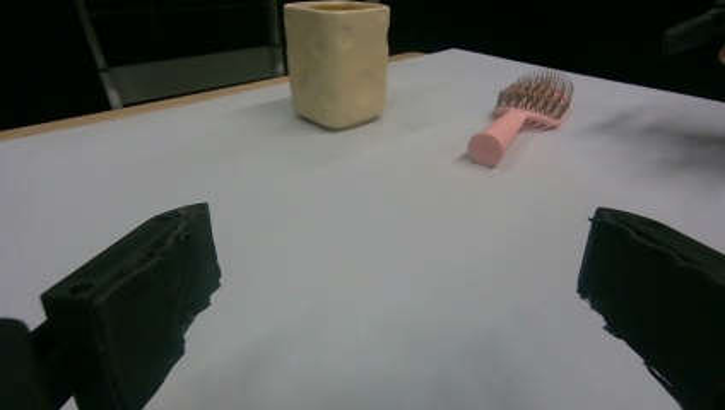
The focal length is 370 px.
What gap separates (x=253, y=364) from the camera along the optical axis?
0.16 meters

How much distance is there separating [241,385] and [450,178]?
0.706ft

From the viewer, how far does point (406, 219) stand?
0.26 m

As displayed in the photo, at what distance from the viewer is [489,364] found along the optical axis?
165 mm

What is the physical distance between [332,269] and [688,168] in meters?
0.33

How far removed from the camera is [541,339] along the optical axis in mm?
177

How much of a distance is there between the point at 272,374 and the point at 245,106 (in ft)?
1.16

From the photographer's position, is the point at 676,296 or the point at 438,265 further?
the point at 438,265

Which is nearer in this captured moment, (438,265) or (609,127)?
(438,265)

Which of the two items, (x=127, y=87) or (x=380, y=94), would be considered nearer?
(x=380, y=94)

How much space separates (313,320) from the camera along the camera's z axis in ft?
0.60

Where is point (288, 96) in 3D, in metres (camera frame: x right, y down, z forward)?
(-0.094, -0.138, 0.468)

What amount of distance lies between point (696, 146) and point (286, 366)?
439 mm

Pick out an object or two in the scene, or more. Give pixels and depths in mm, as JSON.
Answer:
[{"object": "pink hairbrush", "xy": [517, 113], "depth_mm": 365}, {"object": "cream square cup", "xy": [337, 60], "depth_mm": 334}]

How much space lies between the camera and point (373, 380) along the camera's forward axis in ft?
0.52

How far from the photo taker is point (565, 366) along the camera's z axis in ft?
0.54

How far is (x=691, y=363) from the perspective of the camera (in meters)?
0.07

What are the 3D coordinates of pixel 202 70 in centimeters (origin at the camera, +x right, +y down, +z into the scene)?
(-72.4, -61.0, 167.3)
